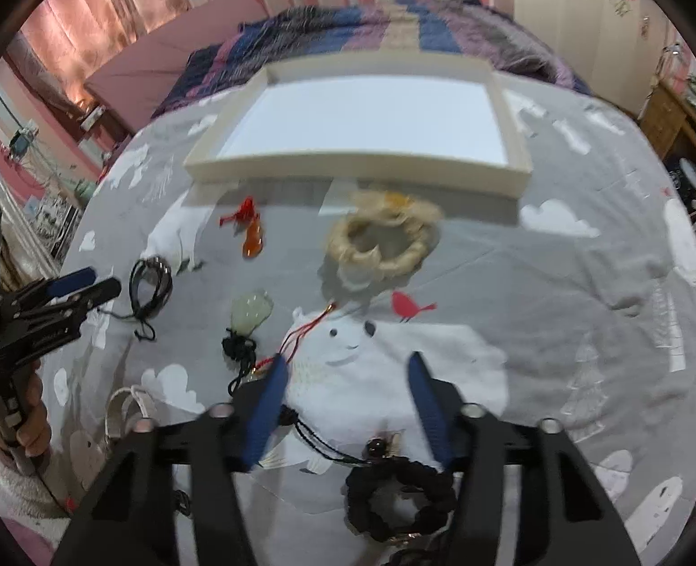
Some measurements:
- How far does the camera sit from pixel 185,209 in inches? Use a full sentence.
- In this image, the depth of pixel 185,209 is roughly 10.1 in.
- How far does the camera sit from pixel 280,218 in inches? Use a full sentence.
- In this image, the depth of pixel 280,218 is roughly 8.7 in.
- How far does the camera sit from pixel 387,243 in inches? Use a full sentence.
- In this image, the depth of pixel 387,243 is roughly 7.7 in.
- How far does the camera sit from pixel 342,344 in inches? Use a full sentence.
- In this image, the depth of pixel 342,344 is roughly 6.8 in.
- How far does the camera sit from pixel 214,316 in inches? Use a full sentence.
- In this image, the depth of pixel 214,316 is roughly 7.7 in.
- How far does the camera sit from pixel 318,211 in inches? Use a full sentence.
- In this image, the depth of pixel 318,211 is roughly 8.6 in.
